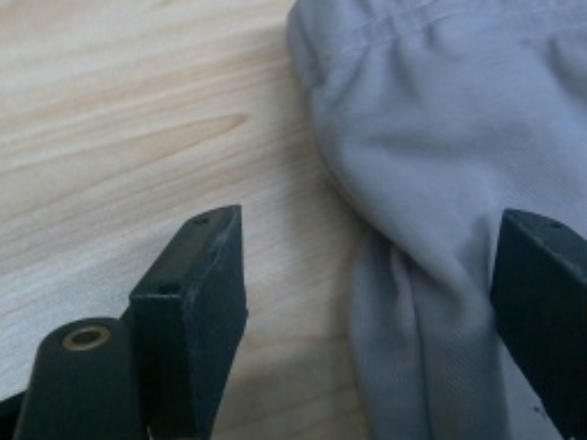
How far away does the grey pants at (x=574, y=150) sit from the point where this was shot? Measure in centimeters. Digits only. 13.1
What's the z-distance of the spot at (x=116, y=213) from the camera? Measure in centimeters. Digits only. 12.7
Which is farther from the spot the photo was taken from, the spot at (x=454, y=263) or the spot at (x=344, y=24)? spot at (x=344, y=24)
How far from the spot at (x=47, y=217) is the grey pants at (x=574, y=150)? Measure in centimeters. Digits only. 13.7
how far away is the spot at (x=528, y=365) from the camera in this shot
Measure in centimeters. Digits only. 8.1
